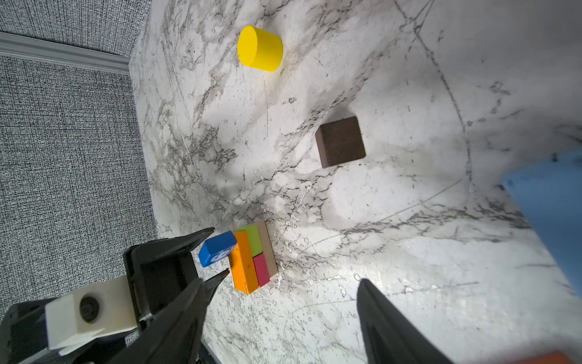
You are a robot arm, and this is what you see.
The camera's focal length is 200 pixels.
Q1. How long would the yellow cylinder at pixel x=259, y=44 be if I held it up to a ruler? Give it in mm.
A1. About 41 millimeters.

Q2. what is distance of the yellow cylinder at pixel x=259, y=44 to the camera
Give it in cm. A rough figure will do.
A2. About 17 centimeters.

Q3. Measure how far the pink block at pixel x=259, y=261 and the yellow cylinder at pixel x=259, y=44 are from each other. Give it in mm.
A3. About 198 millimeters.

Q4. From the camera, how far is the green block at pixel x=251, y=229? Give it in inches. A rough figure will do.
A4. About 9 inches.

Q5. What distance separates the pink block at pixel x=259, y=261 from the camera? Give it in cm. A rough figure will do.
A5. About 22 centimeters.

